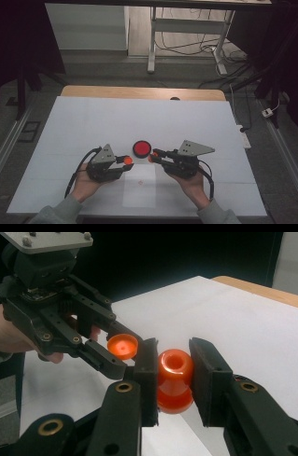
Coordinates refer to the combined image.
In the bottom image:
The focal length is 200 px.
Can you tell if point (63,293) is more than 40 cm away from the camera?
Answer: no
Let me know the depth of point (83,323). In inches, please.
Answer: 8.5 in
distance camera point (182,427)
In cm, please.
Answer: 21.8 cm
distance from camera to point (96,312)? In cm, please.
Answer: 19.8 cm
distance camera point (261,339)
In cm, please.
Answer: 31.9 cm
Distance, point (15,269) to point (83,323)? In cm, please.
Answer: 7.4 cm
